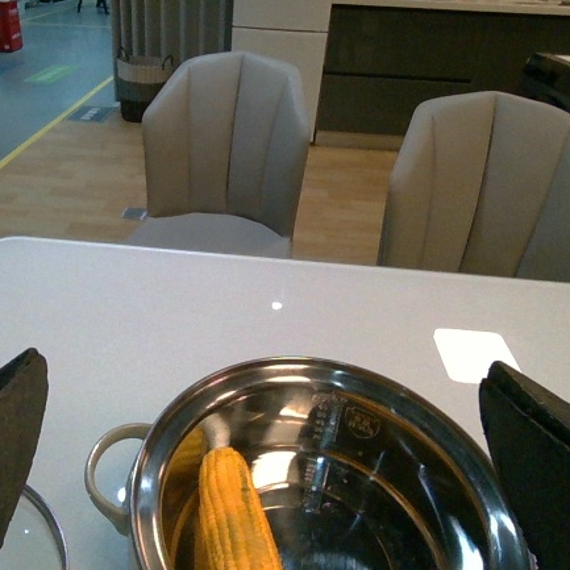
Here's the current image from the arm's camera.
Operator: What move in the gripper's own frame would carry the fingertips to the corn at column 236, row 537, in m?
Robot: 0.004 metres right, 0.215 metres down, 0.102 metres forward.
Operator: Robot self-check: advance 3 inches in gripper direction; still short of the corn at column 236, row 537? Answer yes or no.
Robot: Yes.
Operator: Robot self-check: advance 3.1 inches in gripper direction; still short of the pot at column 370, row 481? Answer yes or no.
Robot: Yes.
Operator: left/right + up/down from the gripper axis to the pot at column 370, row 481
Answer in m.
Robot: 0.115 metres right, 0.284 metres down.
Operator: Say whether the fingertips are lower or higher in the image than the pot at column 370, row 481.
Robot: Higher.
